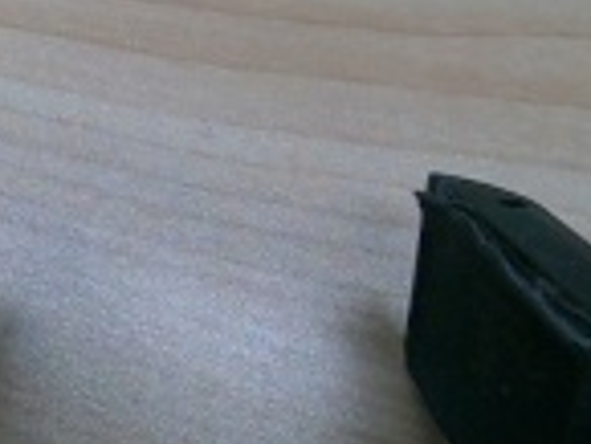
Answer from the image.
> Which sits in front relative to the camera, point (507, 75) or point (527, 222)?
point (527, 222)
> Please compute the straight-line distance between point (332, 283) and point (527, 222). Round it. Spell it out.
three centimetres
> Is point (332, 283) farther from the camera than point (454, 246)? Write 1 for yes and 0 for no.
1
> Tell me the distance from the viewpoint to point (372, 295). Round it. Spell it out.
twelve centimetres
> what's the real distance point (507, 75) to point (189, 181)
Round it. Spell it out.
five centimetres
